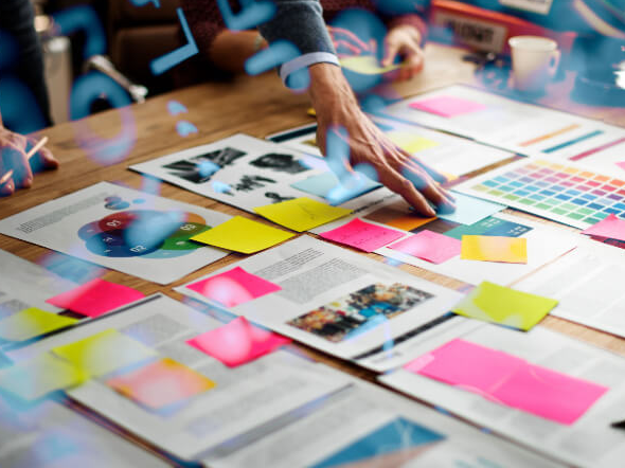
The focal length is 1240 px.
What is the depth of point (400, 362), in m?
0.991
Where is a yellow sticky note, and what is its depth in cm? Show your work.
Pixel: (243, 235)
Edges: (191, 237), (293, 235)
Size in pixels = sqrt((293 - 191)^2 + (237 - 235)^2) = 102 px
Physical size: about 9.8 cm
Distance = focal length * physical size / size in pixels = 1240 * 9.8 / 102 = 119.1 cm
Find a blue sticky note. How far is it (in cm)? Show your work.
Pixel: (335, 187)
Edges: (291, 185), (378, 186)
Size in pixels = sqrt((378 - 291)^2 + (186 - 185)^2) = 87 px
Physical size: about 9.1 cm
Distance = focal length * physical size / size in pixels = 1240 * 9.1 / 87 = 129.7 cm
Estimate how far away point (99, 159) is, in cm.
136.5
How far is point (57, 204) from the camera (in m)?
1.252
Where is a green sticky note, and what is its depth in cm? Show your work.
Pixel: (505, 306)
Edges: (460, 302), (550, 310)
Size in pixels = sqrt((550 - 460)^2 + (310 - 302)^2) = 90 px
Physical size: about 7.7 cm
Distance = focal length * physical size / size in pixels = 1240 * 7.7 / 90 = 106.1 cm
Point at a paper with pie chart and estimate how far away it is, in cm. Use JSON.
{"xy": [120, 231], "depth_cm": 119.1}
